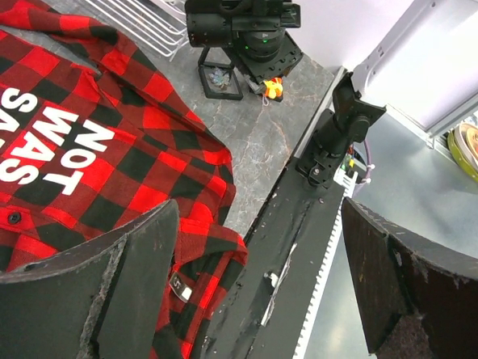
From the end effector fingertips to the black button it is 307 mm.
Relative to the jaws, the side-to-side position of the garment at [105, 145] is 198 mm to the left.
The forward offset of the garment from the gripper's fingertips along the approach axis is 195 mm.
